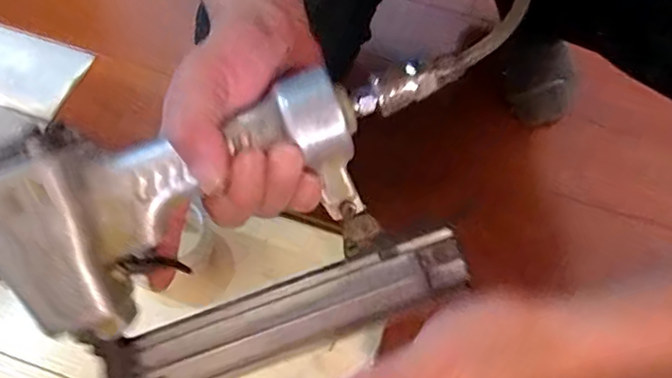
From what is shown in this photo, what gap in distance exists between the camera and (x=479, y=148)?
73.8cm

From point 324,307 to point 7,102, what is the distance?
50.2cm

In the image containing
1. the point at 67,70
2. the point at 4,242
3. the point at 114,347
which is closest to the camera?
the point at 4,242

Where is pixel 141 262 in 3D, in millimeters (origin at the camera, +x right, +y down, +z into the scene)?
(-106, 40, 310)

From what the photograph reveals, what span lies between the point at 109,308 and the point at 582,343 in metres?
0.23

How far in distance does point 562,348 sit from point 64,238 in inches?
9.44

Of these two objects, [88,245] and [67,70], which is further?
[67,70]

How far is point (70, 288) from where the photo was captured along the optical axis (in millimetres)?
284

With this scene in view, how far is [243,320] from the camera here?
32.1 cm

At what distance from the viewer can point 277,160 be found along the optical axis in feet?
0.96

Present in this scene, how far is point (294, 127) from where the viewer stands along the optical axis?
294 millimetres

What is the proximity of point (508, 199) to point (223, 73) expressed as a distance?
514 mm

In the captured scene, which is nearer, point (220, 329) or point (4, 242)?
point (4, 242)

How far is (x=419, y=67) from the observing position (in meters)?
0.31

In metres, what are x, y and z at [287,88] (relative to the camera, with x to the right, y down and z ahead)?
(-0.025, -0.051, 0.298)

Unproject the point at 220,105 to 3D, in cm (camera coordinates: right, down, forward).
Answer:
(-5.7, -4.1, 29.0)

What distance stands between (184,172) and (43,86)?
1.462ft

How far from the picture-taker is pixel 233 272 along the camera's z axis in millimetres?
581

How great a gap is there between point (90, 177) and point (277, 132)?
0.317 ft

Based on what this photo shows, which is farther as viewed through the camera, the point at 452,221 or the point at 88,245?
the point at 452,221

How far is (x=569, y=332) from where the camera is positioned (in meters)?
0.27

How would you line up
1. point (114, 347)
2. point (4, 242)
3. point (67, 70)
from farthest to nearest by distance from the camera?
point (67, 70)
point (114, 347)
point (4, 242)

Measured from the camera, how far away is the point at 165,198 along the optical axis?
0.997 ft
